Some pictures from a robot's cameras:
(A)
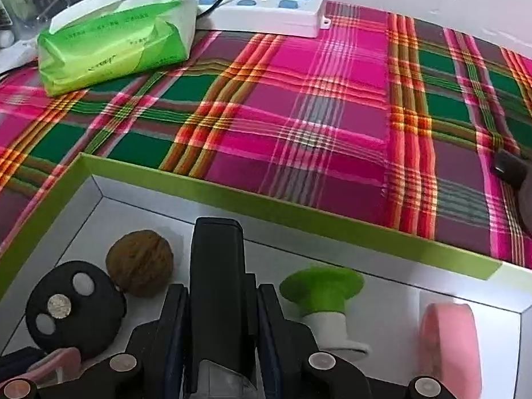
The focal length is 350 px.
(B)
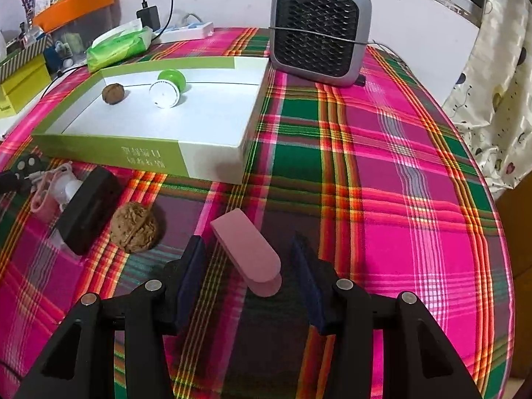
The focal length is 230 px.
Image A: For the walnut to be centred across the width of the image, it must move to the right.
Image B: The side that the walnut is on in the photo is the left.
